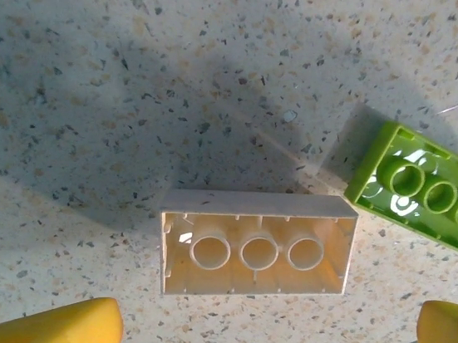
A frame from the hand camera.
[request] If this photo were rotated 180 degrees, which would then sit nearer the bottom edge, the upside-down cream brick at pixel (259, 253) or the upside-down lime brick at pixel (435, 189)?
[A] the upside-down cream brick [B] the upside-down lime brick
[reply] [B] the upside-down lime brick
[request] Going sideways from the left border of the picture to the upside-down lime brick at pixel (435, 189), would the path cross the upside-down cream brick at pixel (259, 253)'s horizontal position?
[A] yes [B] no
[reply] [A] yes
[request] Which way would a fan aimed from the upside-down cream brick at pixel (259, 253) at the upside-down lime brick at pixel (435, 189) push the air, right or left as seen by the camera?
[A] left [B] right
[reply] [B] right
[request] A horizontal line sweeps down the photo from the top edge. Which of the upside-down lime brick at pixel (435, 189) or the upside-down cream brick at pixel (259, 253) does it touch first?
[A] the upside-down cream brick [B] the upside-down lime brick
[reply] [B] the upside-down lime brick
